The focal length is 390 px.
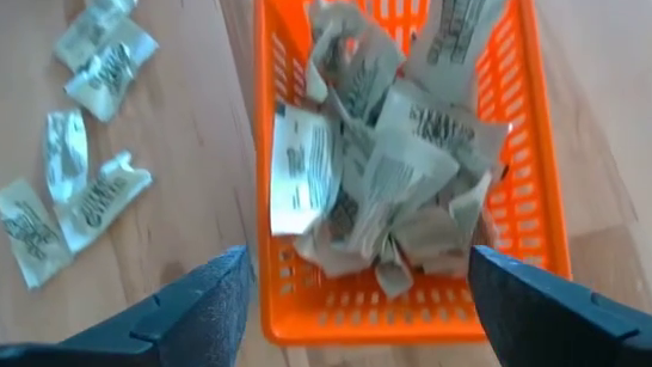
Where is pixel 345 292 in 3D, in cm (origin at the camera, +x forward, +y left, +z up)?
(18.9, -1.0, -5.3)

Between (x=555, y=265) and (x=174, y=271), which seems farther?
(x=174, y=271)

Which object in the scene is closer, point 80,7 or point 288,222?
point 288,222

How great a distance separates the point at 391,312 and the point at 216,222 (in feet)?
0.365

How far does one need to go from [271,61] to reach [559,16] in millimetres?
158

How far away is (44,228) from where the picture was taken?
0.760ft

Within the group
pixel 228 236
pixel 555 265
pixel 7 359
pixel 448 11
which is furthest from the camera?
pixel 228 236

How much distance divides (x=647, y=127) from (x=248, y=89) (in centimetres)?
21.2

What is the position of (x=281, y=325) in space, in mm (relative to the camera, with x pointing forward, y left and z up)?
(149, 17, -55)

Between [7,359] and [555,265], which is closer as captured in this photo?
[7,359]

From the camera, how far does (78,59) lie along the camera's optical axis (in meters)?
0.248

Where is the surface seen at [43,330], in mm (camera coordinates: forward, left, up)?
(225, 167, -87)

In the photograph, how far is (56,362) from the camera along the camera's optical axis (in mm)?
39

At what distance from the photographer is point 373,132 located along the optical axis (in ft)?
0.528

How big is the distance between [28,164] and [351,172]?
21.6 cm

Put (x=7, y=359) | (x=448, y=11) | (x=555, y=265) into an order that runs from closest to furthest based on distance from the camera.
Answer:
1. (x=7, y=359)
2. (x=555, y=265)
3. (x=448, y=11)

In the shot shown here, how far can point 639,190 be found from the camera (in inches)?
7.43

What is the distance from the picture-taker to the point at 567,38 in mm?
207

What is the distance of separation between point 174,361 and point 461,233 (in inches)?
5.27

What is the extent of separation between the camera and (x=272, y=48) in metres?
0.175

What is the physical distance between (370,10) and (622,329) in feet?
0.556

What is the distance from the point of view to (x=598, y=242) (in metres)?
0.188

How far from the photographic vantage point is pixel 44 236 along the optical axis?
23.1cm
